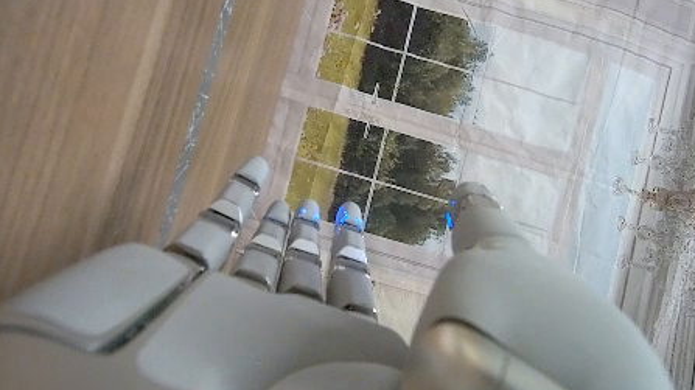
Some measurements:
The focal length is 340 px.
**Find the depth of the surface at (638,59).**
Approx. 55.9 centimetres

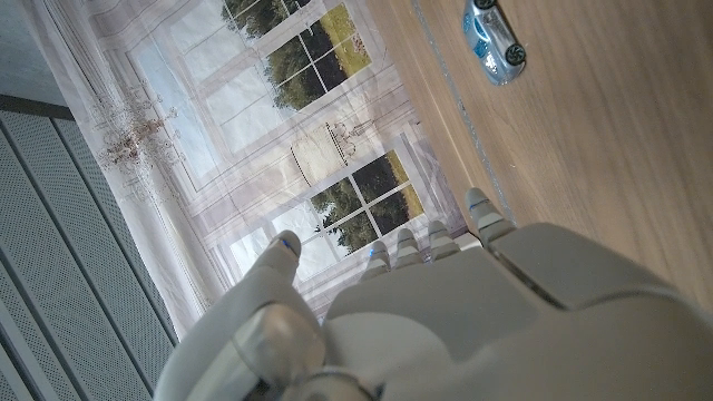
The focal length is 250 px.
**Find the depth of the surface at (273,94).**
Approx. 58.8 centimetres

